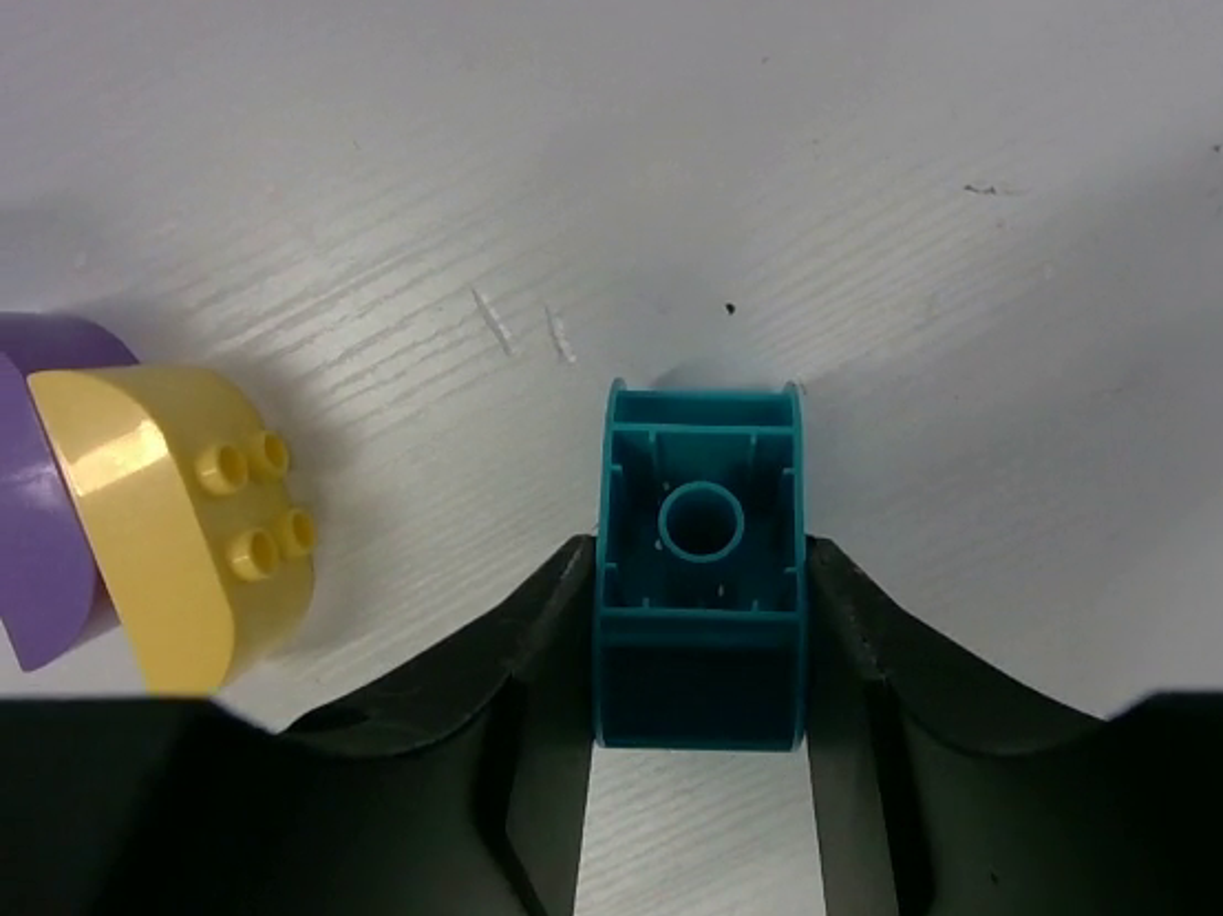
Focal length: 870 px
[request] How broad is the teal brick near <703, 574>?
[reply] 3.1 cm
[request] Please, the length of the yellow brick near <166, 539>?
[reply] 5.5 cm
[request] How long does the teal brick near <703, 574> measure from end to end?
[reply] 5.8 cm
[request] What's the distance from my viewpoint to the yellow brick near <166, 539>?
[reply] 14.2 cm
